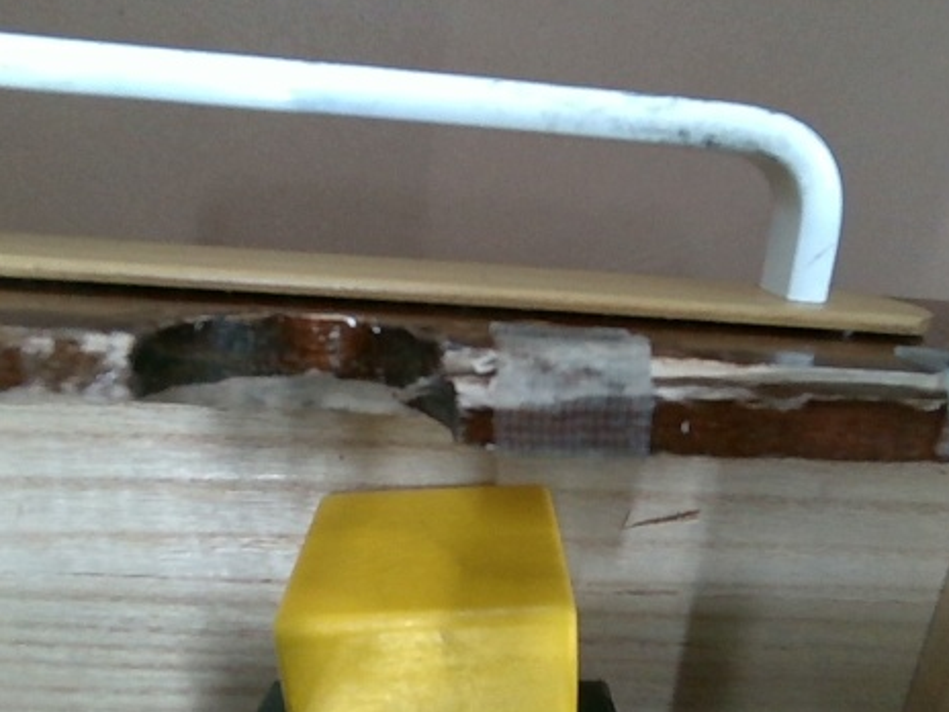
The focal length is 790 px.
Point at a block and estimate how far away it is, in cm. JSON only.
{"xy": [428, 655], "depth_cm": 12.7}
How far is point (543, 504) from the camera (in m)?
0.161
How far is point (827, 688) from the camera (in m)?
0.207
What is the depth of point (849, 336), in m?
0.128
